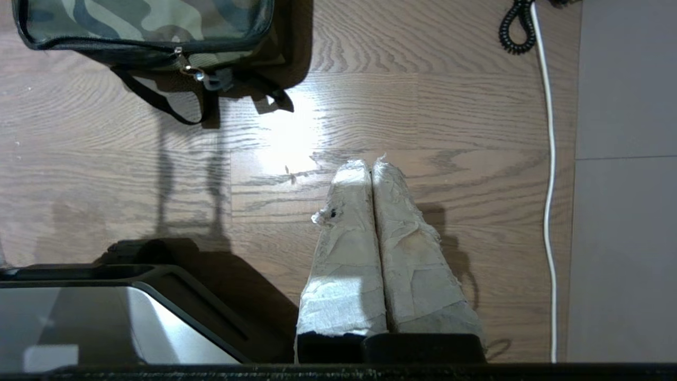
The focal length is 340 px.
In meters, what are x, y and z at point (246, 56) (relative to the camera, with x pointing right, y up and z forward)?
(-0.122, 0.176, 0.444)

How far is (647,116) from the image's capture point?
44.7 centimetres

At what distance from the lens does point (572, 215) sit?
1.966 feet

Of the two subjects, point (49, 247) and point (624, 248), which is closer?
point (624, 248)

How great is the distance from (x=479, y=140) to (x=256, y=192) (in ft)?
1.308

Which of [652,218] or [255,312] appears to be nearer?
[652,218]

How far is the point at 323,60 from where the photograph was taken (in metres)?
0.585

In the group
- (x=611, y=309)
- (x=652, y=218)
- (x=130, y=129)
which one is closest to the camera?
(x=652, y=218)

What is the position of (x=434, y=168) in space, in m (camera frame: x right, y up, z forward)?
(0.164, 0.040, 0.594)

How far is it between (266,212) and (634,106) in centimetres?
57.7

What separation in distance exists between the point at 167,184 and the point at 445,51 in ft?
1.758

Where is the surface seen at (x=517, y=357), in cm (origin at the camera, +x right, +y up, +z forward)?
(32.6, -30.5, 62.1)

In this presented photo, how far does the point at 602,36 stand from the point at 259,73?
0.548 m

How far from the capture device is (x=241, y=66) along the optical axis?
501mm

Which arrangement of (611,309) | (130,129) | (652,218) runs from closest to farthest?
1. (652,218)
2. (611,309)
3. (130,129)

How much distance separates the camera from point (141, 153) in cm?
60.0

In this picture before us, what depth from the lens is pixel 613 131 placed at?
1.655 ft

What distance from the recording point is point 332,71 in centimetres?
58.7

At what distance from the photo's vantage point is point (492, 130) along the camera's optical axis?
23.13 inches

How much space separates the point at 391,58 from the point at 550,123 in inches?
11.63

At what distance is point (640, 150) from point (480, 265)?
0.286 m

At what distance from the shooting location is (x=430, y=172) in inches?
23.41

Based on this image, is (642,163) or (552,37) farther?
(552,37)
